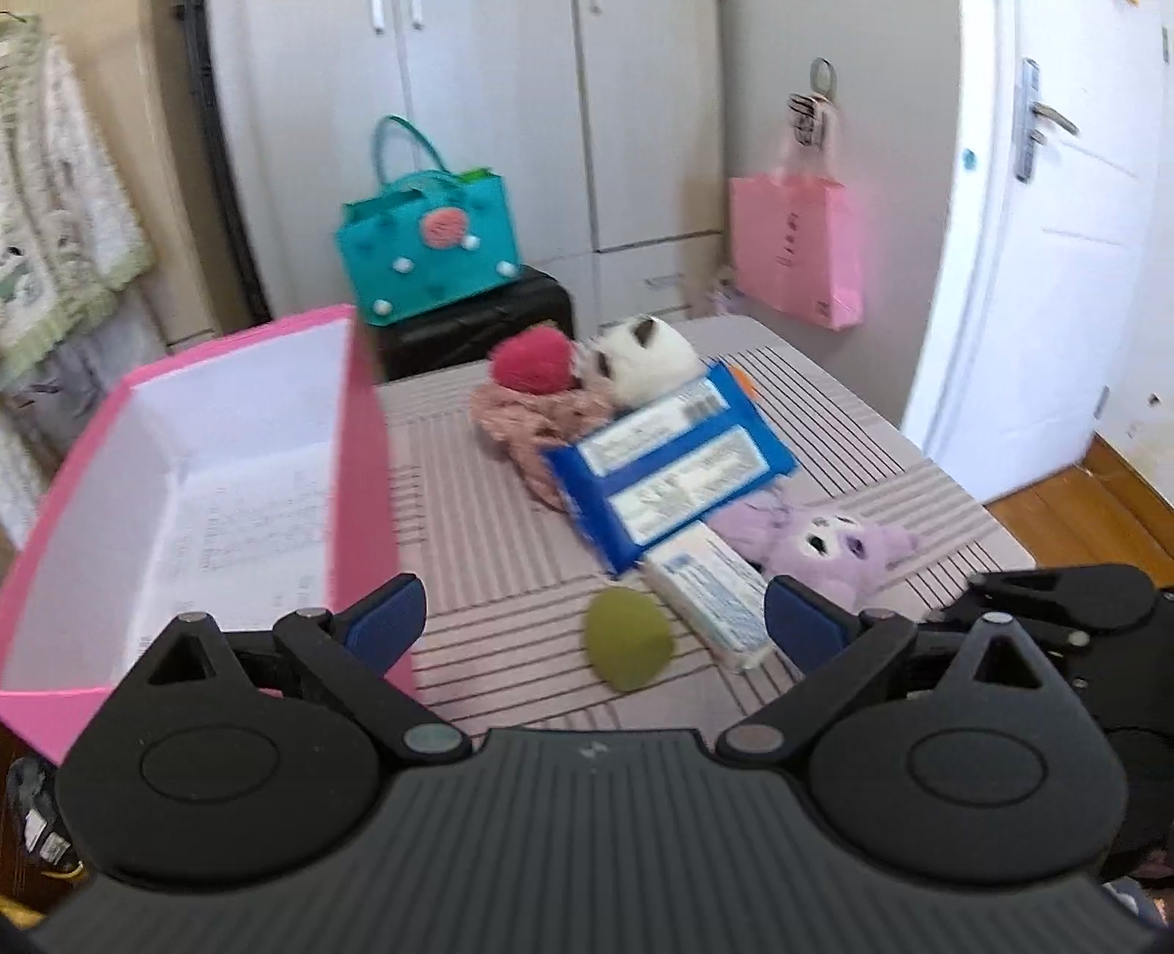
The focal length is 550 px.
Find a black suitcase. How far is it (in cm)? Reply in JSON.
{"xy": [462, 332], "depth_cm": 91.4}
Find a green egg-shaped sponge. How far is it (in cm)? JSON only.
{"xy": [625, 627], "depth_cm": 23.3}
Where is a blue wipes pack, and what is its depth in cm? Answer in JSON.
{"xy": [698, 448], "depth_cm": 31.5}
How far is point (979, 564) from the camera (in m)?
0.28
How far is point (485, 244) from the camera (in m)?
0.89
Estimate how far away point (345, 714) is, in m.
0.07
